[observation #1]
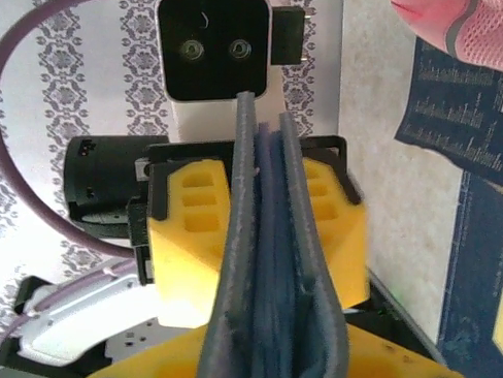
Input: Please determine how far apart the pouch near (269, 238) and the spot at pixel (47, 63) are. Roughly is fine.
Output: 727 mm
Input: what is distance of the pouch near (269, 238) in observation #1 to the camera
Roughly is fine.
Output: 83 mm
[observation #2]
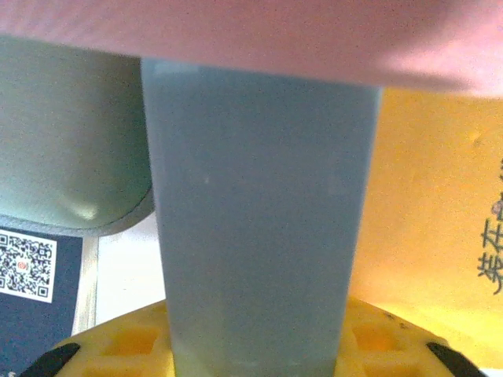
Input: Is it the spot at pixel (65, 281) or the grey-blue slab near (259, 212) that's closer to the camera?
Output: the grey-blue slab near (259, 212)
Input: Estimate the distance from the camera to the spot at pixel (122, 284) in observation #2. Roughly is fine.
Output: 124 mm
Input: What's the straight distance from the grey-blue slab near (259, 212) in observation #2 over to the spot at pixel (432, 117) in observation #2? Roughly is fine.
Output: 64 mm
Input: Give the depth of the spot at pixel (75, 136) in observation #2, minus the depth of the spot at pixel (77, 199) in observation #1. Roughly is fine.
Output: -143 mm
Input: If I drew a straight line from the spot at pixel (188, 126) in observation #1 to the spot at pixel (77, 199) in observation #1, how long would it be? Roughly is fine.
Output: 98 mm
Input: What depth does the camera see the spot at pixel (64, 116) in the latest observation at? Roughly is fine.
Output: 97 mm
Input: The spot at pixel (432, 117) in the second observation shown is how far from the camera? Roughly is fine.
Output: 85 mm
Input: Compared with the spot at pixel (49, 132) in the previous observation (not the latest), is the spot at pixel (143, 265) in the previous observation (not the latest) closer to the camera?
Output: yes
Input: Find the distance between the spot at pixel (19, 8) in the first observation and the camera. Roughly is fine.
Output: 664 mm
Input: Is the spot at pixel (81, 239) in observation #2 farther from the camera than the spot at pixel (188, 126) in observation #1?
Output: no
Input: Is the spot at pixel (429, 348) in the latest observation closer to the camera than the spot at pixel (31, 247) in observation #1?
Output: yes
